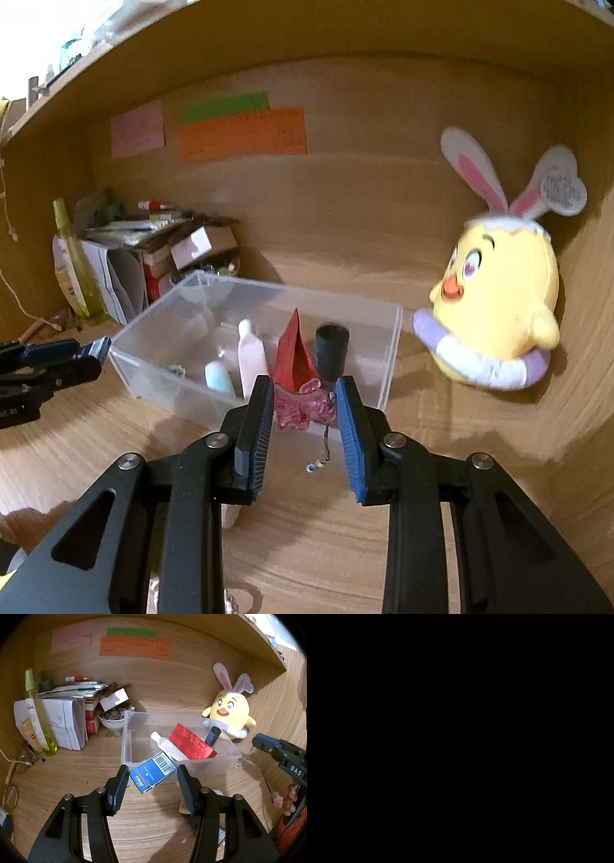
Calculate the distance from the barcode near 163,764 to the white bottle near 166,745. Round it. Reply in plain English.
They're about 7 in apart.

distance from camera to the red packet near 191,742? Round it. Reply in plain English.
The red packet near 191,742 sits about 11 in away.

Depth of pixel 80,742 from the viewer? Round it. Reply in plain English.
The camera is 10 in from pixel 80,742.

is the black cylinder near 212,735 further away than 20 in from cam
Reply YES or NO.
NO

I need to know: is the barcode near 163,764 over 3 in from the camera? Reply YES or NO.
YES

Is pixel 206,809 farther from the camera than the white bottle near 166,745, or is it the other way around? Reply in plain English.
The white bottle near 166,745, by depth.

